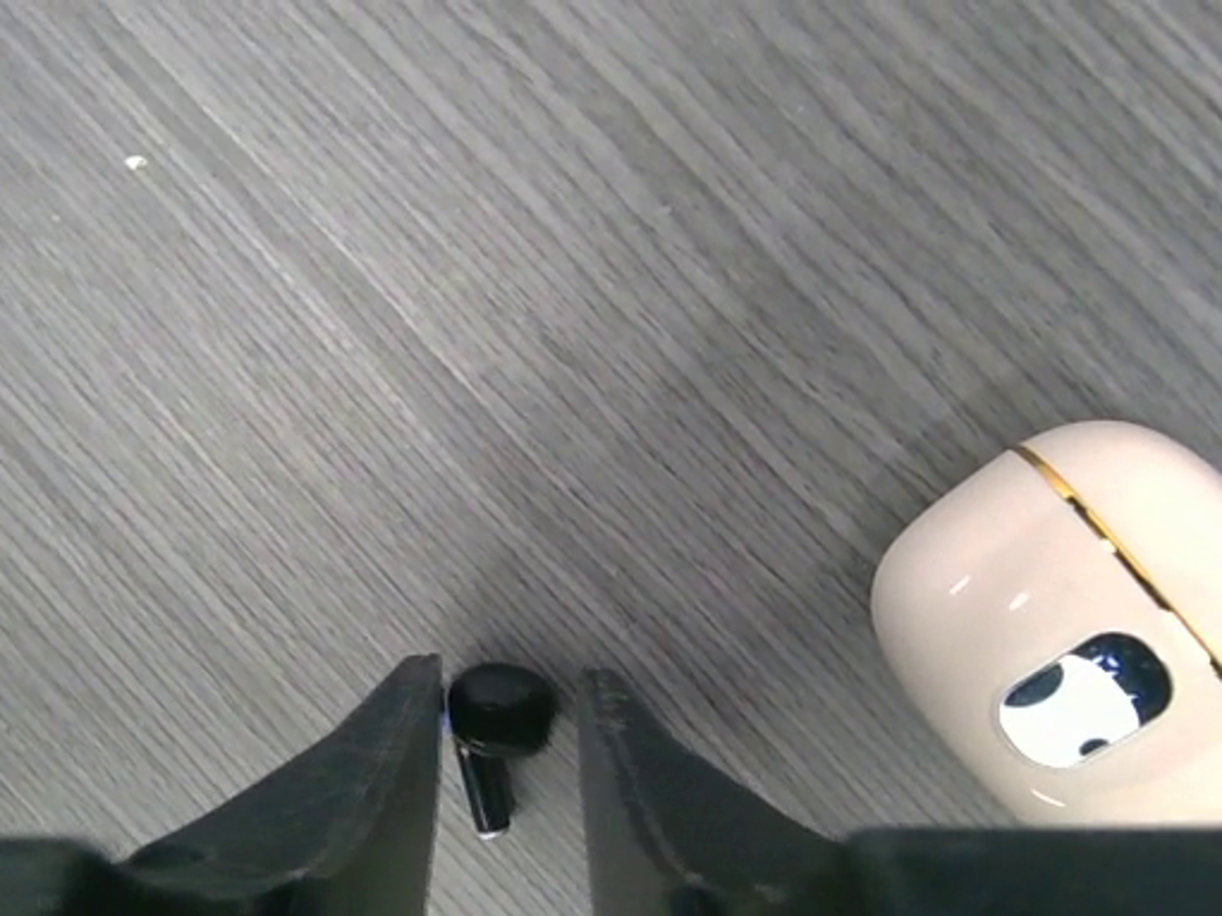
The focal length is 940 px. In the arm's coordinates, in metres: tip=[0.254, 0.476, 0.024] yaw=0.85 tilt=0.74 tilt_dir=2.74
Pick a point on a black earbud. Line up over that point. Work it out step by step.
Black earbud: at (500, 706)
Where the gripper would land: (505, 685)
Gap right in the picture: about 0.000 m
Gap up in the picture: about -0.003 m
Picture right, in the arm's axes = (cos(yaw), sin(yaw)) = (cos(0.85), sin(0.85)) = (0.660, 0.751)
Picture up, in the arm's axes = (-sin(yaw), cos(yaw)) = (-0.751, 0.660)
Move = gap right * picture right + gap up * picture up = 0.000 * (0.660, 0.751) + (-0.003) * (-0.751, 0.660) = (0.002, -0.002) m
Goal = tip + move = (0.254, 0.476) + (0.002, -0.002) = (0.256, 0.474) m
Distance to move = sqrt(0.002^2 + (-0.002)^2) = 0.003 m
Already lined up (within 0.02 m)? 0.003 < 0.02, so yes
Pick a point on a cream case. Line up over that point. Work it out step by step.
Cream case: at (1079, 611)
Where the gripper would land: (505, 685)
Gap right in the picture: about 0.075 m
Gap up in the picture: about 0.021 m
Picture right, in the arm's axes = (cos(yaw), sin(yaw)) = (cos(0.85), sin(0.85)) = (0.660, 0.751)
Picture up, in the arm's axes = (-sin(yaw), cos(yaw)) = (-0.751, 0.660)
Move = gap right * picture right + gap up * picture up = 0.075 * (0.660, 0.751) + 0.021 * (-0.751, 0.660) = (0.034, 0.070) m
Goal = tip + move = (0.254, 0.476) + (0.034, 0.070) = (0.288, 0.546) m
Distance to move = sqrt(0.034^2 + 0.070^2) = 0.078 m
Already lined up (within 0.02 m)? 0.078 >= 0.02, so no
